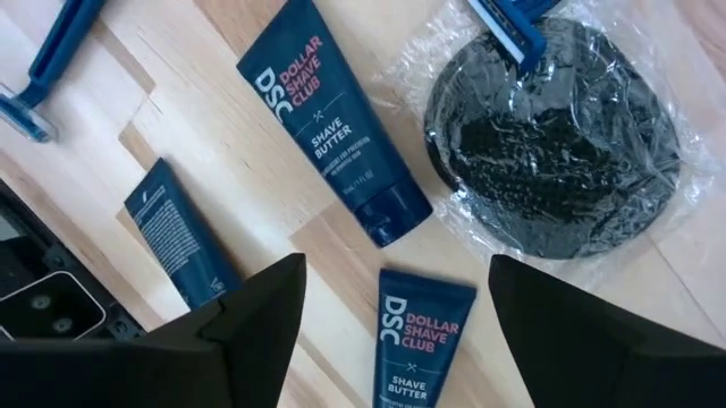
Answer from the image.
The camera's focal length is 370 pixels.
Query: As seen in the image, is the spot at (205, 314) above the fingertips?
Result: no
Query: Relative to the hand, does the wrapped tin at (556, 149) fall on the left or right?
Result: right
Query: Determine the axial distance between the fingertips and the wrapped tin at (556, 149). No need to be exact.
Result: roughly 3 cm
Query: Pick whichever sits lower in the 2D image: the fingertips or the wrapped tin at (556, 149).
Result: the fingertips
